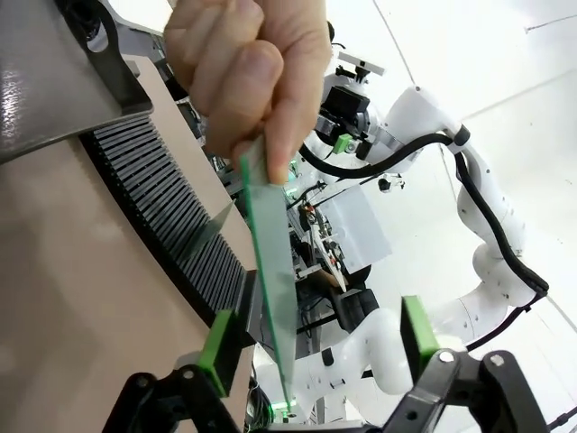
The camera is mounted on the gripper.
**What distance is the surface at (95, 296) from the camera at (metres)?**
about 0.288 m

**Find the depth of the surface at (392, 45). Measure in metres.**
about 3.223 m

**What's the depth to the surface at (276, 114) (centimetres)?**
about 14.8 cm

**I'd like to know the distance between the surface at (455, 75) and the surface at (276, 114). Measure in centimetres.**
about 417.0 cm

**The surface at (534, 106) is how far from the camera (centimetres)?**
about 340.9 cm

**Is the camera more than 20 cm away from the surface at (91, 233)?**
yep

